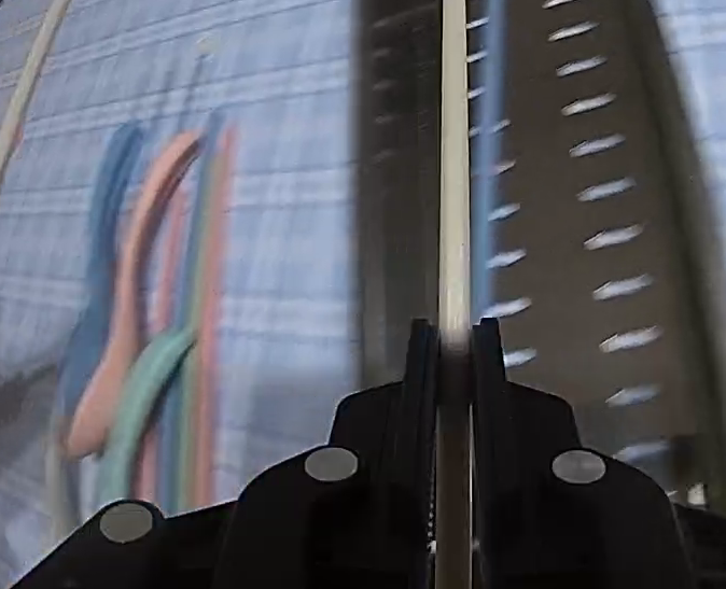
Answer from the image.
In the real scene, the long rectangular stainless-steel utensil tray near (605,140) and the thin blue stick-shaped utensil near (494,97) are separated by 4 cm, point to point.
Comparing how far pixel (586,200) and pixel (237,56) are from the camera, the farther is pixel (237,56).
Between pixel (379,134) and pixel (237,56), the distance is 12 cm.
The z-distance from the camera to the long rectangular stainless-steel utensil tray near (605,140) is 20 cm.
In this photo, of pixel (379,134) and pixel (246,527), the more distant one is pixel (379,134).
The thin blue stick-shaped utensil near (494,97) lies at roughly 22 cm from the camera.
In camera coordinates, pixel (581,95) has a depth of 21 cm.
The estimated depth of pixel (40,299) from the camera is 32 cm.
